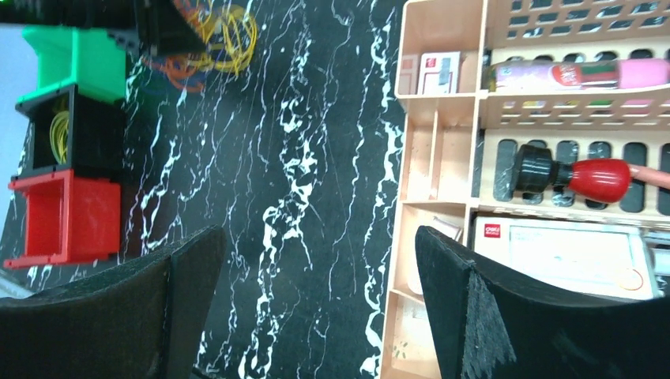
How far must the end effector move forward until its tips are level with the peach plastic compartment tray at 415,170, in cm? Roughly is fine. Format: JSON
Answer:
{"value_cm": 15}
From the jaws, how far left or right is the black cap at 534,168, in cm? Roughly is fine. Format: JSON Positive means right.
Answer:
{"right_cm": 17}
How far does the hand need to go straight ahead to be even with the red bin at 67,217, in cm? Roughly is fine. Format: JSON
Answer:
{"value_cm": 18}
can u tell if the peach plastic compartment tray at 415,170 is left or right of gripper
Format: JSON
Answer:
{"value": "right"}
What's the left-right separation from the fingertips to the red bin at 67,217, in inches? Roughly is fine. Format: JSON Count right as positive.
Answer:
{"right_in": -13}
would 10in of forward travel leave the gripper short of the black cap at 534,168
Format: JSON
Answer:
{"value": false}
